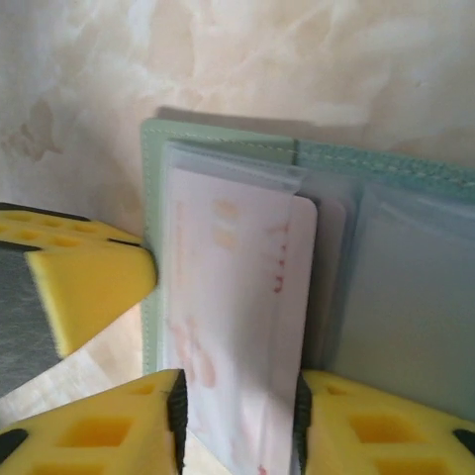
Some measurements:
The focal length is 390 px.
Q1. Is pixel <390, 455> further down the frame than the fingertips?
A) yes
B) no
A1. A) yes

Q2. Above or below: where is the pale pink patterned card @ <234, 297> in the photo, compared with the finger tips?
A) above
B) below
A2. A) above

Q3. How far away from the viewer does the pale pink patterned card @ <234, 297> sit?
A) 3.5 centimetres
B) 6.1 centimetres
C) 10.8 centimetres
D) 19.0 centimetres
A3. C) 10.8 centimetres

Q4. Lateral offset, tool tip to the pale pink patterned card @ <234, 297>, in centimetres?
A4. 0.2 centimetres left

